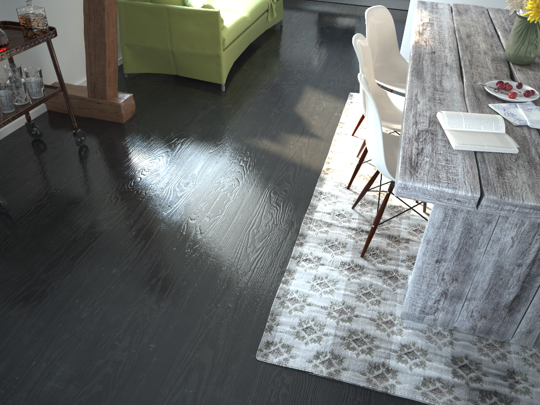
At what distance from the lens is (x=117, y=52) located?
10.3ft

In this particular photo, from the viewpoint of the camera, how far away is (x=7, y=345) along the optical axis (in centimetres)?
175

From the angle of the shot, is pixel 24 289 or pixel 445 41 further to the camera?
pixel 445 41

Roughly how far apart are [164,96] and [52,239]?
1737 mm

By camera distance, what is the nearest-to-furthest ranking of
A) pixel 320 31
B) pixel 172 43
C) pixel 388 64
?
pixel 388 64, pixel 172 43, pixel 320 31

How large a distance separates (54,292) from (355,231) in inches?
55.9

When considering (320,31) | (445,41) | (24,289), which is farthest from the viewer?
(320,31)

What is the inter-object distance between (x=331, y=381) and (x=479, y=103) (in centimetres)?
119

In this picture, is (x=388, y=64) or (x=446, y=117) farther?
(x=388, y=64)

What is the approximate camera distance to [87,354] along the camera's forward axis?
1.74m

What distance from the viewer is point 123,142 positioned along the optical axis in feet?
9.97

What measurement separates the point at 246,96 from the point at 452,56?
1818mm

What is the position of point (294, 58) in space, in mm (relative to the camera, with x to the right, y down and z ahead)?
(235, -1384, 4488)

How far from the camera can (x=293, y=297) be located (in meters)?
1.99

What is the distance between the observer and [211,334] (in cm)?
183

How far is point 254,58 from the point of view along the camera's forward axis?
14.6ft

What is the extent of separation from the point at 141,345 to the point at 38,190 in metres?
1.27

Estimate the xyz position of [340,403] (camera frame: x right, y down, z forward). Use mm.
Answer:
(243, 695, 1615)

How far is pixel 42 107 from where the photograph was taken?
332 centimetres

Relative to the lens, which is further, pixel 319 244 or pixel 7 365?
pixel 319 244

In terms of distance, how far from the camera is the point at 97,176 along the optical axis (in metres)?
2.70

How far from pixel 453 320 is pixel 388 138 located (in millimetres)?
904

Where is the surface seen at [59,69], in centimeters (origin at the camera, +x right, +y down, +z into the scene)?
(-119, -75, 265)
